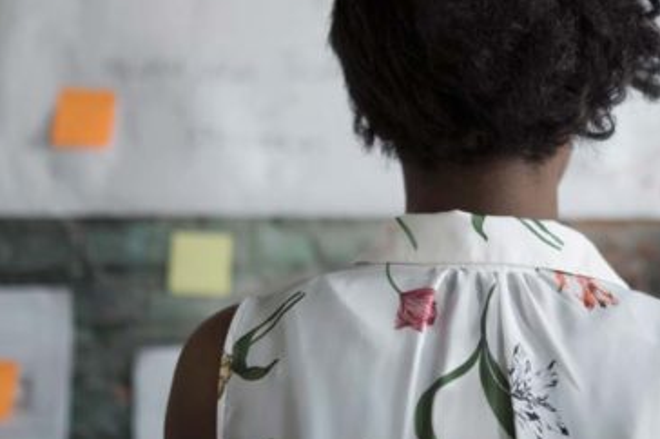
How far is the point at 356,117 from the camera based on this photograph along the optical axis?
3.41 feet

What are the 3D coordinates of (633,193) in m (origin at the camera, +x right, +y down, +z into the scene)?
(0.47, -0.04, 1.86)

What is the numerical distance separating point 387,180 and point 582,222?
12.2 inches

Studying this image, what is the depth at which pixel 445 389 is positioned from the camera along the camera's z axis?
3.00ft

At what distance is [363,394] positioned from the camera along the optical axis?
0.92 m

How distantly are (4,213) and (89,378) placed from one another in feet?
0.93

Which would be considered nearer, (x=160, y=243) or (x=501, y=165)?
(x=501, y=165)

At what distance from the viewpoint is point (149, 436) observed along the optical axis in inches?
75.9

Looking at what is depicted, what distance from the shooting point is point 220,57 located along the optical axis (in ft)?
6.30

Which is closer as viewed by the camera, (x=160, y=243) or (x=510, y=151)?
(x=510, y=151)

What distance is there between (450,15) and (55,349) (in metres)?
1.20

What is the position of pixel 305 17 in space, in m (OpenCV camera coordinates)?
(-0.04, -0.31, 1.91)

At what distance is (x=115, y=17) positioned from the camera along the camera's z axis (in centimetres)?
194

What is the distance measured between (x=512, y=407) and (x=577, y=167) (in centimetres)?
101

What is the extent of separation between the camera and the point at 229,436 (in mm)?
975

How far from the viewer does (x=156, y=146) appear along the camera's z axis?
1926 mm

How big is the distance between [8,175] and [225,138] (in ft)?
1.09

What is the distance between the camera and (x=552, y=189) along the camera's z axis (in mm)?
1033

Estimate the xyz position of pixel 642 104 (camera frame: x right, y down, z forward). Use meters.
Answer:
(0.49, -0.18, 1.87)

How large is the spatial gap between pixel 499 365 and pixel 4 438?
1.22 metres

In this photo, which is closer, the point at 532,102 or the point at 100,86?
the point at 532,102
